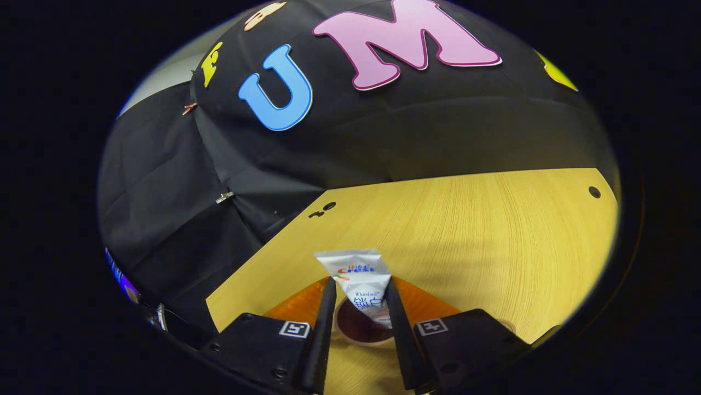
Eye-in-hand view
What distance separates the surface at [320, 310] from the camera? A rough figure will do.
9 cm

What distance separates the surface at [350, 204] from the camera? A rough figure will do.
57 cm

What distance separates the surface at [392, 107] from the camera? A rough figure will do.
37 cm

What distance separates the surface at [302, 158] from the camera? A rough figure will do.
61 cm

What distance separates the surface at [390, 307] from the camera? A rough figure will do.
9 cm

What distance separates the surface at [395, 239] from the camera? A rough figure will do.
34 cm

